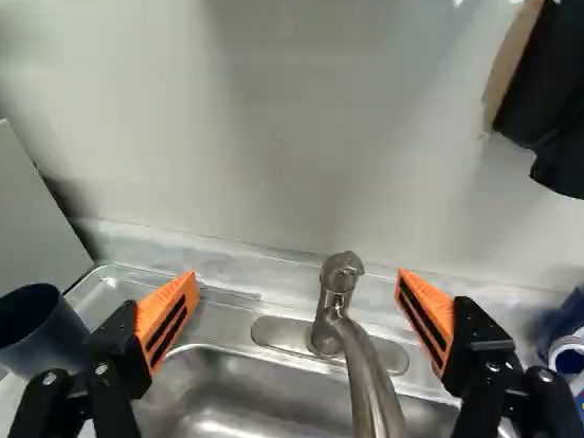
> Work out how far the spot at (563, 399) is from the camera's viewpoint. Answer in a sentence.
The spot at (563, 399) sits about 8.8 cm away.
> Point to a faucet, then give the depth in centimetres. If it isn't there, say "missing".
(341, 308), 32.8 cm
